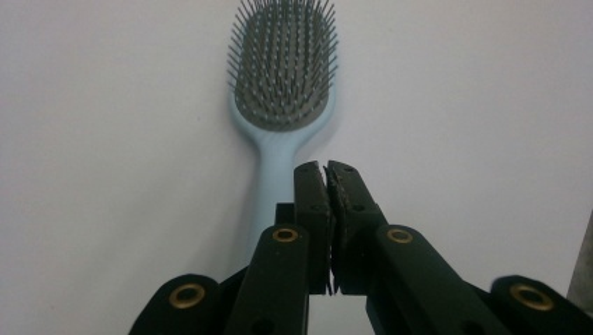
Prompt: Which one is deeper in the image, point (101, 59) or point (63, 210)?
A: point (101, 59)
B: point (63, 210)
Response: A

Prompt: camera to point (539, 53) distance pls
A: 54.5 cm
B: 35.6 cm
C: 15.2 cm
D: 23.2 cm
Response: D

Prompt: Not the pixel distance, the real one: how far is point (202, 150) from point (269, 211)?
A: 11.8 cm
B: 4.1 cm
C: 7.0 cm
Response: C

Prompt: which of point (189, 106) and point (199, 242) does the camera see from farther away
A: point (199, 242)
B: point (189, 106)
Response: B

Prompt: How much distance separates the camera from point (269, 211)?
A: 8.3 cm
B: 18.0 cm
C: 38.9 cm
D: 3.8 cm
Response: B

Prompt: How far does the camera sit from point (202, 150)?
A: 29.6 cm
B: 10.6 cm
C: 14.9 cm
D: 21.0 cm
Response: D

